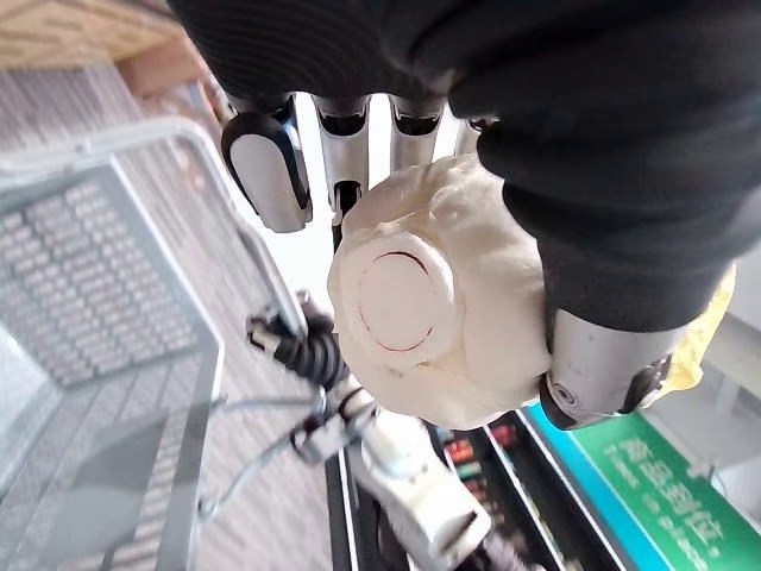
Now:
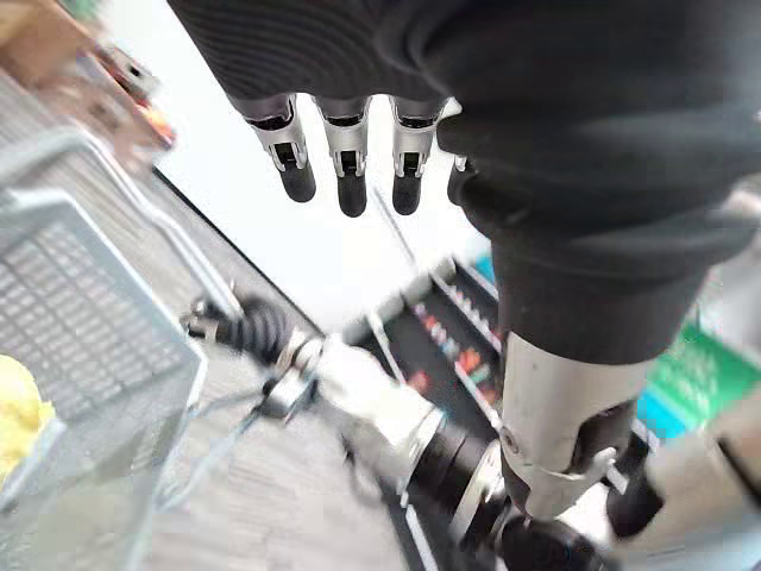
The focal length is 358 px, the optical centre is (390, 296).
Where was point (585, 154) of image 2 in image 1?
on the gripper
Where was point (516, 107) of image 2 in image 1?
on the gripper
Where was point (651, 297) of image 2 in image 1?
on the gripper
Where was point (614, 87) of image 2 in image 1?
on the gripper
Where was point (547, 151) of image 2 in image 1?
on the gripper
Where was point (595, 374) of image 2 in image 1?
on the gripper
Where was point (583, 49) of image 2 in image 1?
on the gripper
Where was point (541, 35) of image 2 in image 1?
on the gripper
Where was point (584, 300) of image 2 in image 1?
on the gripper
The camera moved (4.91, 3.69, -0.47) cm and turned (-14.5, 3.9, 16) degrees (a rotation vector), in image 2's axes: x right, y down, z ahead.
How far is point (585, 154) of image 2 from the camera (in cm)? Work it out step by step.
In image 1: it moves with the camera, so can't triangulate
Depth ≈ 5.0 cm
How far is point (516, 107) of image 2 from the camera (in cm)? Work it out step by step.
In image 1: it moves with the camera, so can't triangulate
Depth ≈ 5.3 cm
